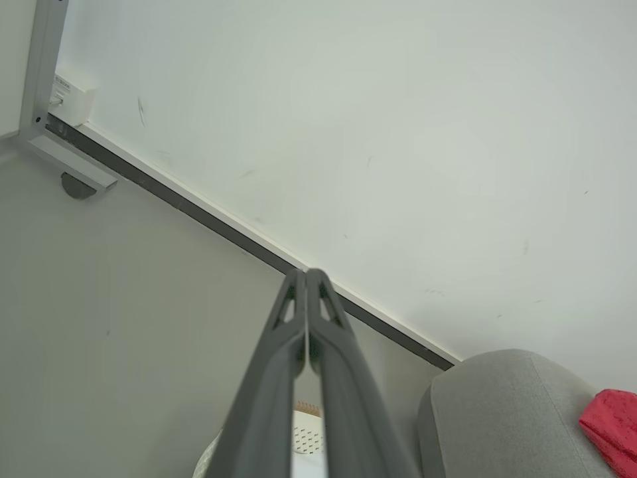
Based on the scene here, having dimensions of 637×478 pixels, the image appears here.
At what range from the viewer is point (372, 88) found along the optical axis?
2.095 ft

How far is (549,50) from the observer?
583mm

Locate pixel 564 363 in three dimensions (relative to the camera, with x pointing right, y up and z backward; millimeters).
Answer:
(731, -370, -960)

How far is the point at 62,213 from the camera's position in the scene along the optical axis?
1.955 ft

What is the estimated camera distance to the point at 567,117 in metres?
0.64

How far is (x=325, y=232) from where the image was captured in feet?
2.65

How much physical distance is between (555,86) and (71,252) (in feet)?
3.08

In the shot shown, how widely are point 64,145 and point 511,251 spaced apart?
1.08m

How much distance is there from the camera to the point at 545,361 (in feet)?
2.06

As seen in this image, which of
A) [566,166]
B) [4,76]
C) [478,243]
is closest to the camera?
[4,76]

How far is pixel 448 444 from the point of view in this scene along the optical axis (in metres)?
0.61

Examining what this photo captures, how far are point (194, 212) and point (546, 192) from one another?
0.81 meters

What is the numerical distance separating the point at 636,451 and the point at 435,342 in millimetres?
539

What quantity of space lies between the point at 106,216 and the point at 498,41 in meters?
0.82

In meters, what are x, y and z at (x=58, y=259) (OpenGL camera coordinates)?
(-0.457, -0.035, -0.530)

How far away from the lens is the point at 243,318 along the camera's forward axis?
2.270 ft

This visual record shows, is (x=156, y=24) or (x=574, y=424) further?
(x=156, y=24)

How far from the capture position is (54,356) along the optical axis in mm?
427

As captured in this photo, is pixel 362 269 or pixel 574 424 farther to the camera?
pixel 362 269

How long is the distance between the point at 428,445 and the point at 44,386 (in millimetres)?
695

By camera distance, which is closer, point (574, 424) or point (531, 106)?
point (574, 424)

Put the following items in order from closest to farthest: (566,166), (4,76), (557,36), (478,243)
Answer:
(4,76)
(557,36)
(566,166)
(478,243)

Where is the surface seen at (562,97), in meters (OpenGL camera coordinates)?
(0.453, 0.262, -0.619)
